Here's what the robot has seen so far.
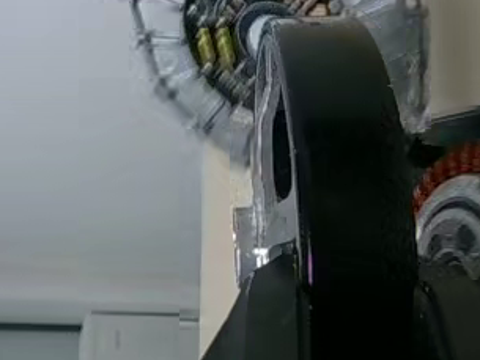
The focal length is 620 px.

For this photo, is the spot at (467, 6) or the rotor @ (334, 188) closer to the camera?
the rotor @ (334, 188)
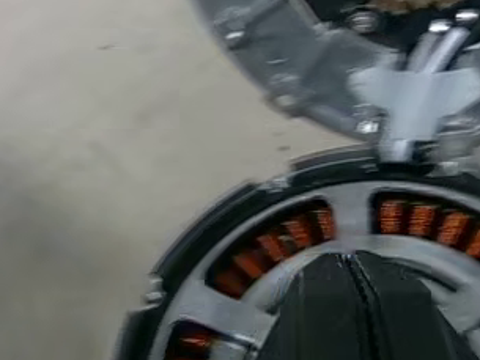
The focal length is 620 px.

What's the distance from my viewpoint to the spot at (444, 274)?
about 10.4 cm
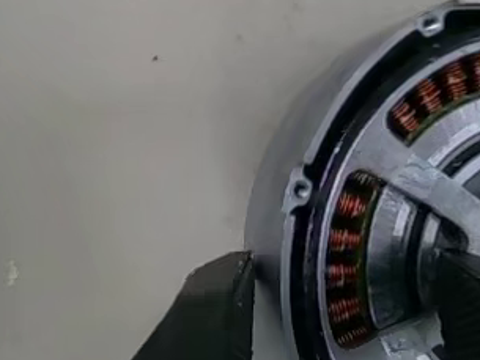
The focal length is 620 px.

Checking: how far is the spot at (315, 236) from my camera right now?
about 9.4 cm
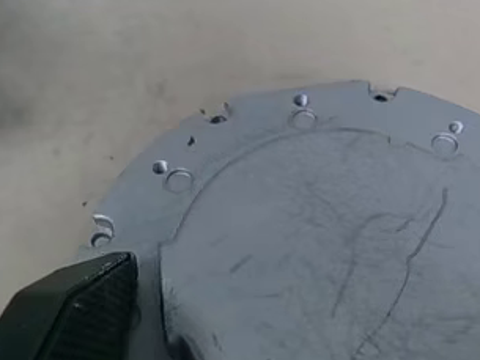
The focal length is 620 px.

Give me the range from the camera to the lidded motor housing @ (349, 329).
about 8.8 cm
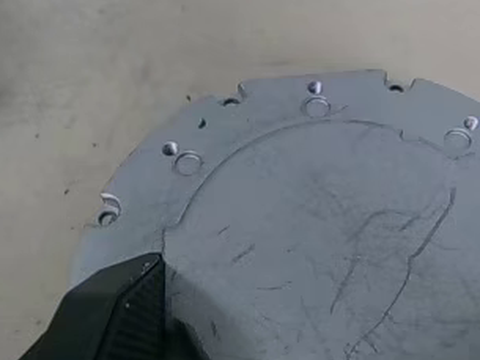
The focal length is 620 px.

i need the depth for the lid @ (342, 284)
about 9.4 cm
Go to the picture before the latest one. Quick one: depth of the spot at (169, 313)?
about 9.3 cm
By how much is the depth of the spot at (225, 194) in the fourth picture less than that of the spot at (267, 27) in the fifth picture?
7.5 cm
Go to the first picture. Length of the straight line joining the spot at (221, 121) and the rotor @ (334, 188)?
about 10.3 cm
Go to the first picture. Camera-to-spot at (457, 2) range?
about 19.9 cm
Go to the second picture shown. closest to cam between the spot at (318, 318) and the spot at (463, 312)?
the spot at (318, 318)
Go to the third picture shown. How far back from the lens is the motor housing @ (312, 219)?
about 9.5 cm
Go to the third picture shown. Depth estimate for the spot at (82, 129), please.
about 11.7 cm
